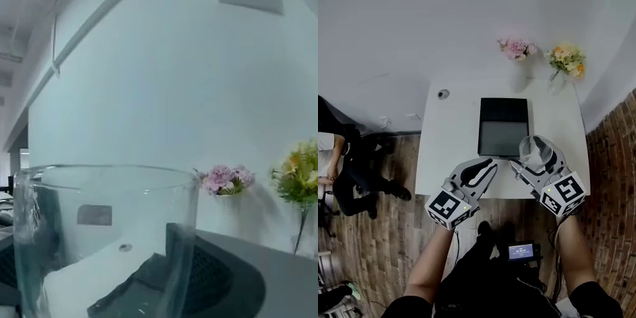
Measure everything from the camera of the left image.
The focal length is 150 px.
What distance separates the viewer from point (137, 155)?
2.171ft

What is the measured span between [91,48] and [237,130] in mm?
978

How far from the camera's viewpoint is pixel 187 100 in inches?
21.53

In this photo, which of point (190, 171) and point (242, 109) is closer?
point (242, 109)

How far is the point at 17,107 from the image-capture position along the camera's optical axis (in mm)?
1779

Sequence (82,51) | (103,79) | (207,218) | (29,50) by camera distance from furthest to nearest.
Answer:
(29,50), (82,51), (103,79), (207,218)

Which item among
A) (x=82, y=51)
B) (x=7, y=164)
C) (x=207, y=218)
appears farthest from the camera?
(x=7, y=164)

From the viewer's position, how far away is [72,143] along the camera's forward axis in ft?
3.048

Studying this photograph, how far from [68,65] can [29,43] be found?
1844 mm

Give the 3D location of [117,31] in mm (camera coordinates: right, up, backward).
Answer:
(-186, 724, -693)

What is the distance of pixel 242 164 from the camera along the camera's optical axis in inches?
18.41

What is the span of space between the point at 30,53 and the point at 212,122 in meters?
2.652

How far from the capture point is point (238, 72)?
1.492 ft

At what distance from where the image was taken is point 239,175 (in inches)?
15.46

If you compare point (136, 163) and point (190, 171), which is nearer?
point (190, 171)

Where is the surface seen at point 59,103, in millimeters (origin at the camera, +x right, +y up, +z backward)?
(-797, 456, -1033)

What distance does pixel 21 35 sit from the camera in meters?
1.401

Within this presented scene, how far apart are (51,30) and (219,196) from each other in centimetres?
197.2

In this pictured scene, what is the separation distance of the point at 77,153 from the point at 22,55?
2599mm

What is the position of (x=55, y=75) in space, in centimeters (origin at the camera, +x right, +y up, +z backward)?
(-92.3, 79.3, -108.9)

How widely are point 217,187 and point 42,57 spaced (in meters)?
1.965

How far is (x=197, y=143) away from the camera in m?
0.537

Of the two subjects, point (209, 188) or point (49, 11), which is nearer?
point (209, 188)
